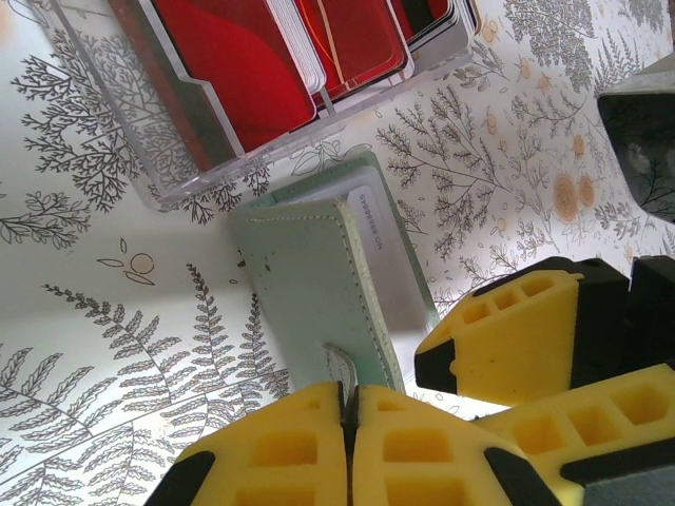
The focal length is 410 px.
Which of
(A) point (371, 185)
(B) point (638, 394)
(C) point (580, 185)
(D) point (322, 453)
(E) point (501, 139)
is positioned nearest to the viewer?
(D) point (322, 453)

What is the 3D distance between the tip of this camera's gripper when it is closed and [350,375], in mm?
12

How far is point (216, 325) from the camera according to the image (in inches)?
6.12

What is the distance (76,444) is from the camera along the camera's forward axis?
5.00 inches

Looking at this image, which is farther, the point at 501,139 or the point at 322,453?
the point at 501,139

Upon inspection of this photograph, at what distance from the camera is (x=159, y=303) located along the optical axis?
0.472 ft

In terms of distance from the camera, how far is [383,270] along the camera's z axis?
185 mm

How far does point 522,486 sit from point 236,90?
113mm

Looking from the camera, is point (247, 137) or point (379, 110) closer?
point (247, 137)

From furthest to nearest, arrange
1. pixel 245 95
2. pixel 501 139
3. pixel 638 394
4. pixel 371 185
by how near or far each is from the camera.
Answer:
1. pixel 501 139
2. pixel 371 185
3. pixel 245 95
4. pixel 638 394

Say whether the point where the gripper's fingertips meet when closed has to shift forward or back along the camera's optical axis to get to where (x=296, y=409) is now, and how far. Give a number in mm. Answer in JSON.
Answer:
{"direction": "back", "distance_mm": 17}

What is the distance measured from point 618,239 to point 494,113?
21.5 centimetres

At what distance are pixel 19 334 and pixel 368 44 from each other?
139 millimetres

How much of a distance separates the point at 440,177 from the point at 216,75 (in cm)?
15.4

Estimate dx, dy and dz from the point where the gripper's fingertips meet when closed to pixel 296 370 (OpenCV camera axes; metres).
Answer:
(-0.019, 0.010, 0.063)

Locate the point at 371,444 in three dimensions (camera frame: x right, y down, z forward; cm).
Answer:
(0.5, 3.0, 6.4)

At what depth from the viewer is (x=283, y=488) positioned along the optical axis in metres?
0.056

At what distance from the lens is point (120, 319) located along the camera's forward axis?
0.447ft

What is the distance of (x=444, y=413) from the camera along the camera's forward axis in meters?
0.074

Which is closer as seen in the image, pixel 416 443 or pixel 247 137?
pixel 416 443

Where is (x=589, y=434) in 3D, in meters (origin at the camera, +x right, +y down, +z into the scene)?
(0.060, 0.044, 0.098)

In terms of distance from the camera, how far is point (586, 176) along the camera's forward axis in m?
0.356

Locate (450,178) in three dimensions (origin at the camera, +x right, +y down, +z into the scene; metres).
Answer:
(0.065, -0.045, 0.244)

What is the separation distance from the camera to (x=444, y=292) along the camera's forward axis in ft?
0.769

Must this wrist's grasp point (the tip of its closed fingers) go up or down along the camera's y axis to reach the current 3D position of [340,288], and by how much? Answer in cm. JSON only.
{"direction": "up", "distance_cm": 2.6}

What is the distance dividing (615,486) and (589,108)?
377mm

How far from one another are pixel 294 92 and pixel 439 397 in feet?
0.590
